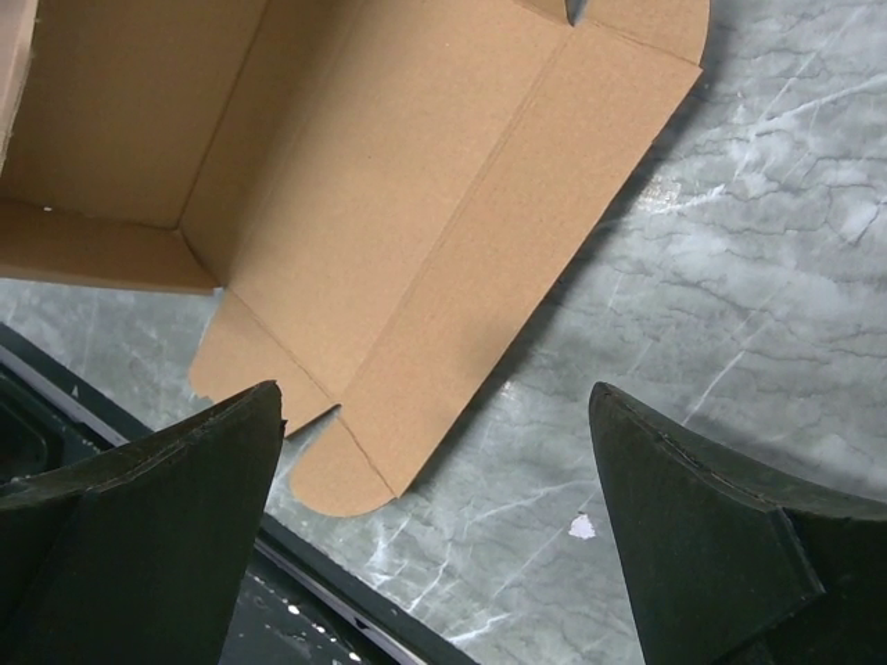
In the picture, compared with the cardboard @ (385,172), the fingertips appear lower.
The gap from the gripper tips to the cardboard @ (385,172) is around 11.3 cm.
